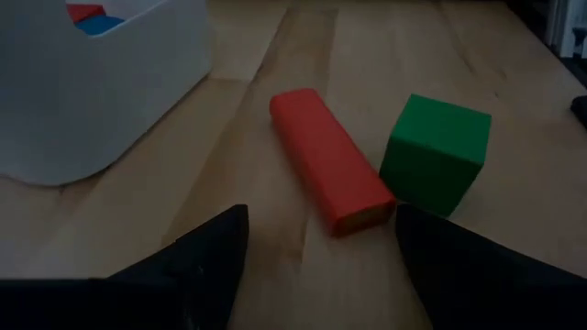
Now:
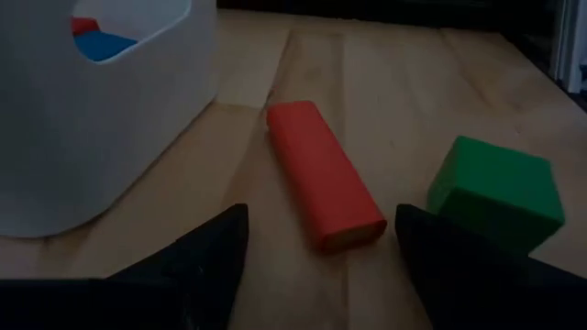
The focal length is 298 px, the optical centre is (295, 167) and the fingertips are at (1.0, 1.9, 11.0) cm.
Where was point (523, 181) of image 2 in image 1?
[459, 131]
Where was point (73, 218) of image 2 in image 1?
[81, 170]
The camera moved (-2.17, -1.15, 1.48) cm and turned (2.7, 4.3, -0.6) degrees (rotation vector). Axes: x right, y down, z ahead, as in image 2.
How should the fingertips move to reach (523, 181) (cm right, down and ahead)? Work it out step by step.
In image 1: (459, 131)
Lens distortion: small
Without the rotation = (459, 131) rotated by (-2.7, -4.3, 0.6) degrees = (431, 148)
Disparity in x = 431 - 523 = -92 px
Pixels from centre = 431 - 295 = 136 px
Depth = (focal length * move right - pixels from centre * move ahead) / disparity = (298 * (-2.17) - 136 * 1.48) / (-92) = (-646.66 - 201.28) / (-92) = -847.94 / (-92) = 9.2 cm
Right of the camera = (x - centre x) * depth / focal length = (523 - 295) * 9.2 / 298 = 7.0 cm
Down from the camera = (y - centre y) * depth / focal length = (181 - 167) * 9.2 / 298 = 0.4 cm
Offset = (right, down, depth) - fingertips = (7.0, 0.4, 9.2) - (1.0, 1.9, 11.0) = (6.0, -1.5, -1.8) cm
Between the fingers? no
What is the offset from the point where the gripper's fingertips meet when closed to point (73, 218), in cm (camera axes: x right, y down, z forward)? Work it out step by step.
In image 1: (81, 170)
Lens distortion: small
Without the rotation = (81, 170) rotated by (-2.7, -4.3, 0.6) degrees = (45, 182)
Disparity in y = 182 - 218 = -36 px
Pixels from centre = 182 - 167 = 15 px
Depth = (focal length * move down - pixels from centre * move ahead) / disparity = (298 * (-1.15) - 15 * 1.48) / (-36) = (-342.7 - 22.2) / (-36) = -364.9 / (-36) = 10.1 cm
Right of the camera = (x - centre x) * depth / focal length = (73 - 295) * 10.1 / 298 = -7.5 cm
Down from the camera = (y - centre y) * depth / focal length = (218 - 167) * 10.1 / 298 = 1.7 cm
Offset = (right, down, depth) - fingertips = (-7.5, 1.7, 10.1) - (1.0, 1.9, 11.0) = (-8.5, -0.2, -0.9) cm
Between the fingers? no
